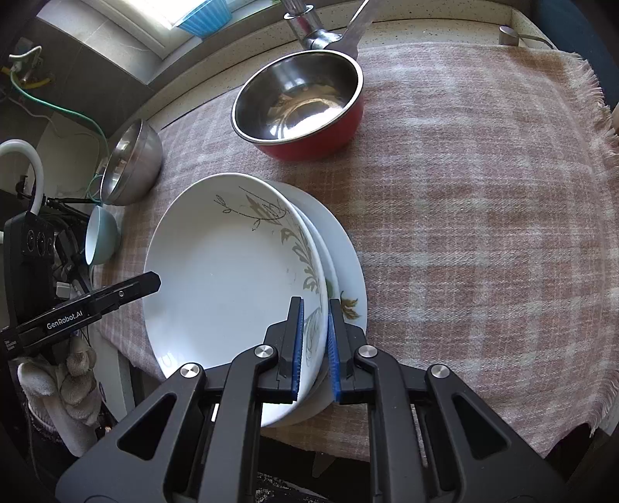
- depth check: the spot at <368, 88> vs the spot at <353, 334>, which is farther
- the spot at <368, 88>
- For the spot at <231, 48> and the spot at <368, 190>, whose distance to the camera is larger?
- the spot at <231, 48>
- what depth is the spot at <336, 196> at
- 18.8 centimetres
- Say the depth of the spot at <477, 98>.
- 15.0 centimetres
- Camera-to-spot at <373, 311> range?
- 16.1 centimetres
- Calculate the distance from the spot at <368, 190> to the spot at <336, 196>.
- 2.7 centimetres
